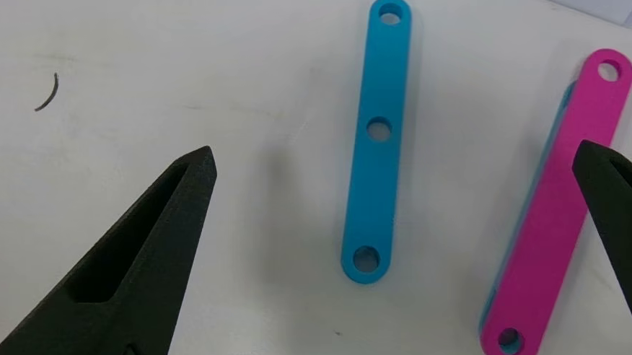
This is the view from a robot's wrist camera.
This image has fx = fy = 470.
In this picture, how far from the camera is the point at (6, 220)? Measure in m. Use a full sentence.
In camera coordinates, the point at (6, 220) has a depth of 0.191 m.

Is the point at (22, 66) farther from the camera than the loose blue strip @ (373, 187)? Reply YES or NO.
YES

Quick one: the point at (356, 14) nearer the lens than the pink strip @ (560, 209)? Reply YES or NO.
NO

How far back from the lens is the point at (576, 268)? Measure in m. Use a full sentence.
Measured from the camera, the point at (576, 268) is 0.171 m away.

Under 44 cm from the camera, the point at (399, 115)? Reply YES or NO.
YES

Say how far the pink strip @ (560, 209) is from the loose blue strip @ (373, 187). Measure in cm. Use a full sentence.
The straight-line distance between the pink strip @ (560, 209) and the loose blue strip @ (373, 187) is 6.9 cm.

